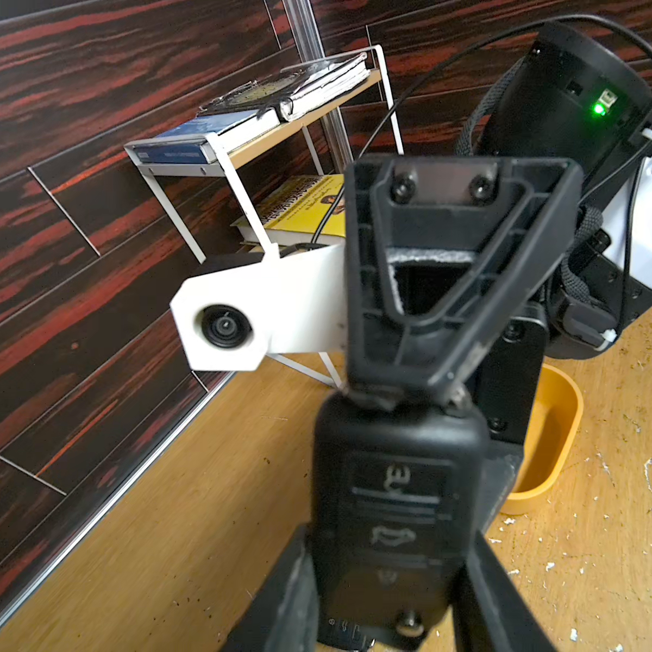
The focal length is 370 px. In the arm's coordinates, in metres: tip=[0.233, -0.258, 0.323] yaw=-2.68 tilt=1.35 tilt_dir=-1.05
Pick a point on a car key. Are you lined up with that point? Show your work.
Car key: pixel (396, 496)
Where the gripper would land if it went straight down: (378, 536)
Offset right in the picture ≈ 0.011 m
Offset up in the picture ≈ -0.005 m (as if seen from straight overhead; perspective puts the point's pixel above the landing spot)
Picture right, in the arm's axes = (cos(yaw), sin(yaw)) = (cos(-2.68), sin(-2.68)) = (-0.895, -0.445)
Picture up, in the arm's axes = (-sin(yaw), cos(yaw)) = (0.445, -0.895)
Move = offset right * picture right + offset up * picture up = 0.011 * (-0.895, -0.445) + (-0.005) * (0.445, -0.895) = (-0.012, 0.000) m
Goal = tip + move = (0.233, -0.258) + (-0.012, 0.000) = (0.221, -0.258) m
Distance to move = sqrt((-0.012)^2 + 0.000^2) = 0.012 m
Lined up (within 0.02 m)? 0.012 < 0.02, so yes
